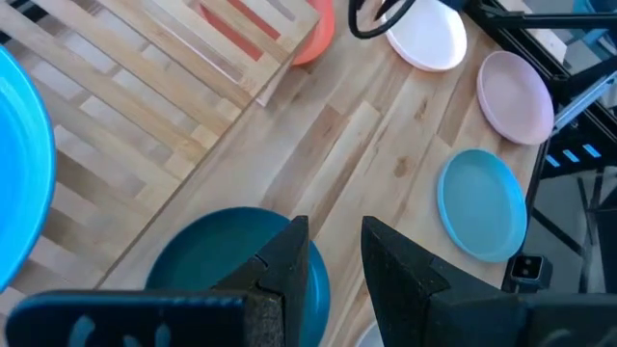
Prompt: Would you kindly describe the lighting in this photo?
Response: Bright and fairly even.

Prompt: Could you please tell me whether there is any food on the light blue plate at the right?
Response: No, the light blue plate is empty.

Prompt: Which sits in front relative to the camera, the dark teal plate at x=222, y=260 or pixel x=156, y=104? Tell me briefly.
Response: Pixel x=156, y=104, it seems.

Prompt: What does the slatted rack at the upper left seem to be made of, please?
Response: It seems to be made of light-coloured wood.

